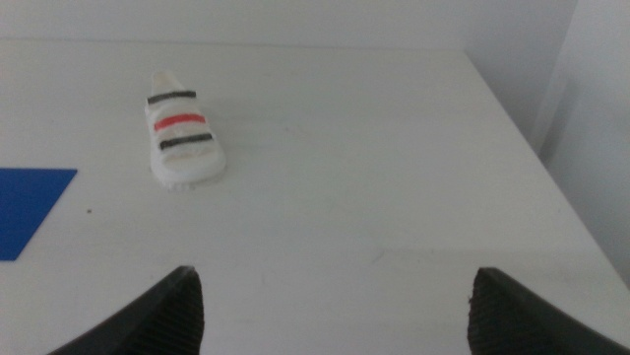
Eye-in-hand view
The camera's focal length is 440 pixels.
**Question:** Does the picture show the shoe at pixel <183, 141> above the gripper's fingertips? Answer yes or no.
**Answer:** yes

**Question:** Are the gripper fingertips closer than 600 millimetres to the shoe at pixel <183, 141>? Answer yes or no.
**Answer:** yes

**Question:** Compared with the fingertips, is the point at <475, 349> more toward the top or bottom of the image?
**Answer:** bottom

